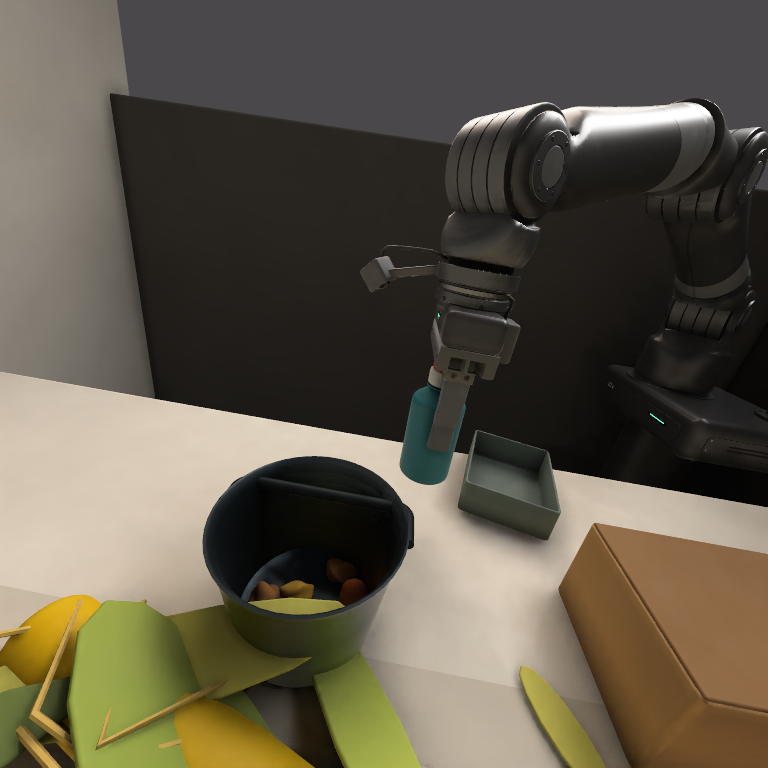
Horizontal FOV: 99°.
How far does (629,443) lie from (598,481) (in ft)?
1.48

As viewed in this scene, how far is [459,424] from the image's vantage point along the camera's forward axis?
0.32 metres

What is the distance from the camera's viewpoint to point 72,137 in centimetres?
83.3

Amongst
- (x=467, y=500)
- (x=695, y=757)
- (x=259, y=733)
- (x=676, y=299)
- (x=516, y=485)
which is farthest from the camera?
(x=676, y=299)

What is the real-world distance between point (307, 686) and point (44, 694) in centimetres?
14.8

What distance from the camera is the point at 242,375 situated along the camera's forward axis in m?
1.21

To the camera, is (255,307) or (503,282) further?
(255,307)

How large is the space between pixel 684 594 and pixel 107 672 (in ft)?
1.24

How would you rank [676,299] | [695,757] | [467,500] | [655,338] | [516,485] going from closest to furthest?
[695,757], [467,500], [516,485], [676,299], [655,338]

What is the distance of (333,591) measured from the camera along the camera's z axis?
0.30m

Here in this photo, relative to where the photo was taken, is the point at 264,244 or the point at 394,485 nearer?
the point at 394,485

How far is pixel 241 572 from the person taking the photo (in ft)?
0.90

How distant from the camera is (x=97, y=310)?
981mm

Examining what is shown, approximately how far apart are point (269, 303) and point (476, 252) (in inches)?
38.37

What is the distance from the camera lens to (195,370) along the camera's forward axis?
121.7 centimetres

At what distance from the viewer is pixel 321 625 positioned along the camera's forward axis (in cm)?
19.0

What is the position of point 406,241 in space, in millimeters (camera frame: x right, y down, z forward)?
(67, -426, 979)

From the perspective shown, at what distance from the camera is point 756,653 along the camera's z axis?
0.21 metres

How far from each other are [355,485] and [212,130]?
1107mm

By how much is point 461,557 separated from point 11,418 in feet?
2.04

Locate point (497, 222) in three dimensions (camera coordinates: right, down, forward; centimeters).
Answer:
(8.2, -11.7, 23.7)

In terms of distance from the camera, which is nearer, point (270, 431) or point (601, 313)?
point (270, 431)

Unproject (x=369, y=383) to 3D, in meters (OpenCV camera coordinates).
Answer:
(-0.052, -0.002, 1.171)
